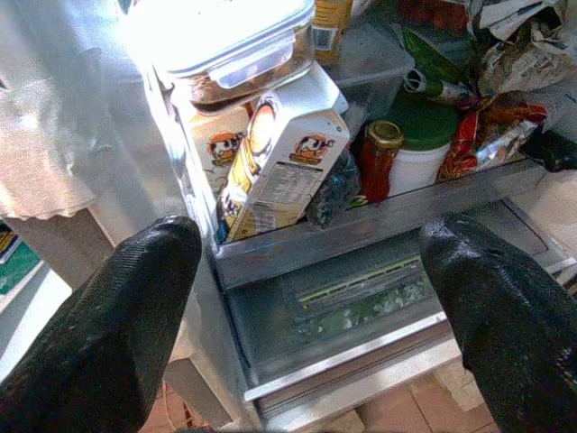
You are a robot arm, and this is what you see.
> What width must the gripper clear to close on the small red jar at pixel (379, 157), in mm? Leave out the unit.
35
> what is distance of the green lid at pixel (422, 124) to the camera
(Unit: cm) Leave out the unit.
41
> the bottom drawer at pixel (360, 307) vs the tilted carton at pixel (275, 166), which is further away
bottom drawer
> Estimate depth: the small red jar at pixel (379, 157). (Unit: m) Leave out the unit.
0.39
